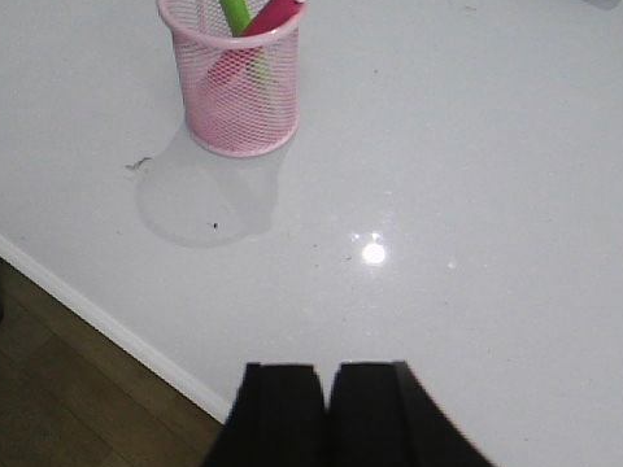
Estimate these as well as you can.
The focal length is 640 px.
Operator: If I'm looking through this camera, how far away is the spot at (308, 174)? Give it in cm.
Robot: roughly 43.4cm
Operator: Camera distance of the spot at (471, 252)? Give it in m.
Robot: roughly 0.402m
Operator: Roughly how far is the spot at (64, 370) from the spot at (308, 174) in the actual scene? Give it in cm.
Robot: roughly 93.6cm
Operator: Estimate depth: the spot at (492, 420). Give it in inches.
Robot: roughly 13.4in
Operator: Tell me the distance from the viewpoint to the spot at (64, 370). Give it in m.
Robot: roughly 1.196m
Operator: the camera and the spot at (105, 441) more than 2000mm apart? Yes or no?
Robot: no
